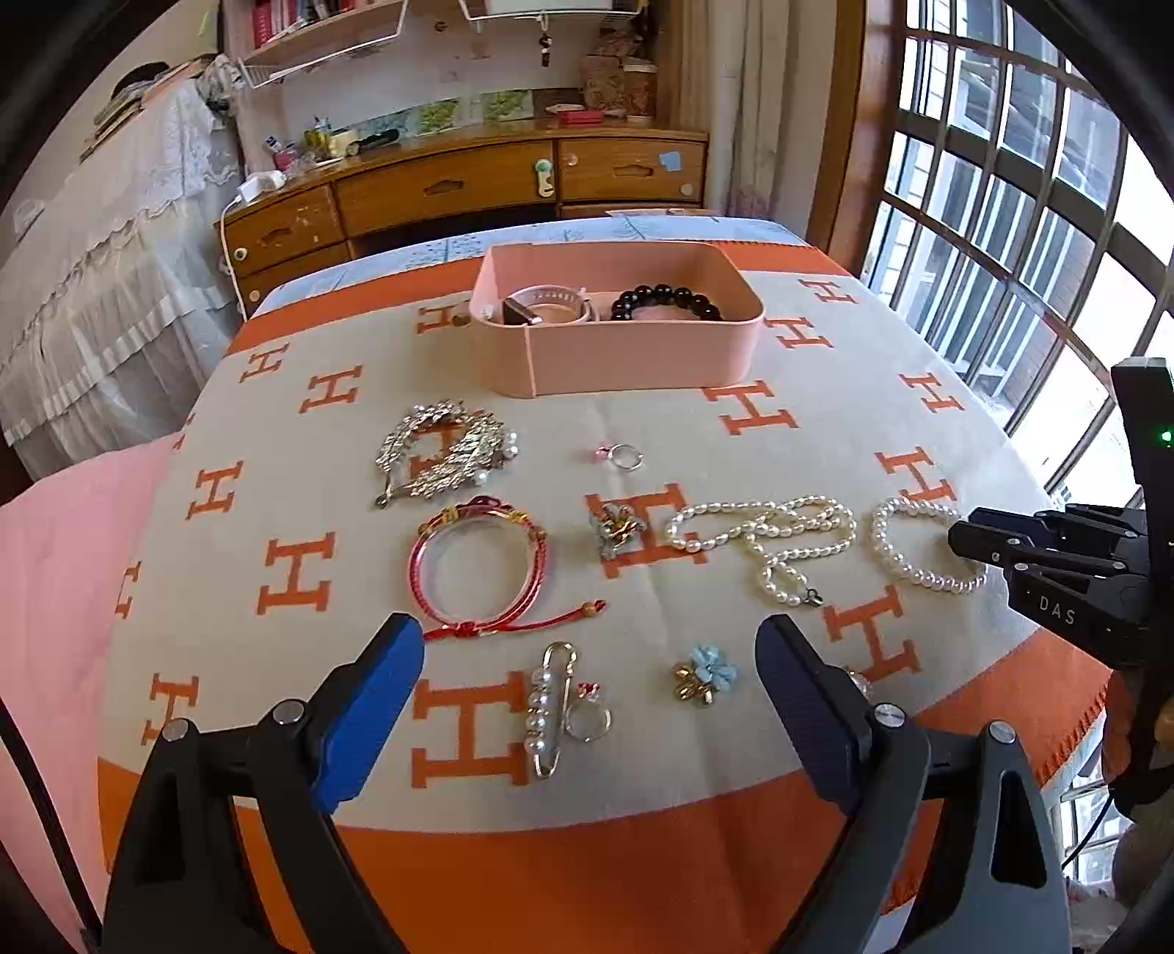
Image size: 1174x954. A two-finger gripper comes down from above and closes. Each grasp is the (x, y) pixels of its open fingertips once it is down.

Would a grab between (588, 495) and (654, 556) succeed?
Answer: Yes

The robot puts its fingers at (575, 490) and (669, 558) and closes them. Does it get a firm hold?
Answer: Yes

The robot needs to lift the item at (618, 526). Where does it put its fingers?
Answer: [[565, 529], [666, 534]]

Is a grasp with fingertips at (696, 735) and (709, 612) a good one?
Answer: Yes

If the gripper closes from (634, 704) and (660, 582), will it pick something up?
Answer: No

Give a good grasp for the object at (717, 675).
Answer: [[669, 637], [748, 704]]

